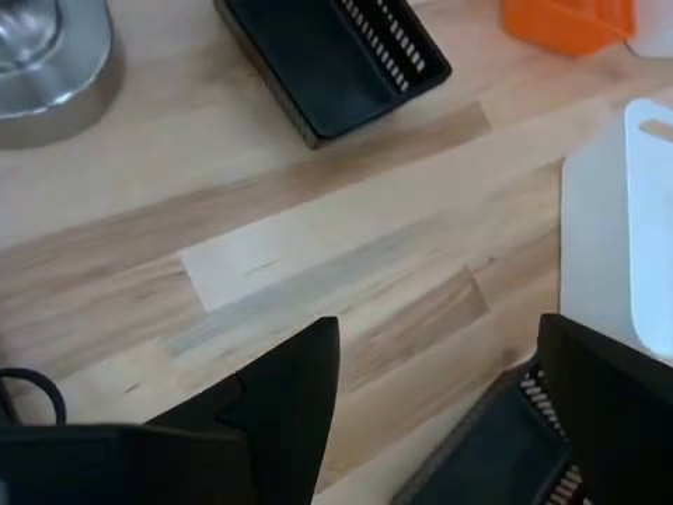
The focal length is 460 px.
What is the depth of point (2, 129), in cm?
25.0
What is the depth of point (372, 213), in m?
0.34
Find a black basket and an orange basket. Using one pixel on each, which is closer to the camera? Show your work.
Black basket: at (347, 58), depth: about 35.5 cm
Orange basket: at (575, 27), depth: about 40.0 cm
Comparison: 35.5 < 40.0
Closer: black basket
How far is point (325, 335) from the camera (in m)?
0.09
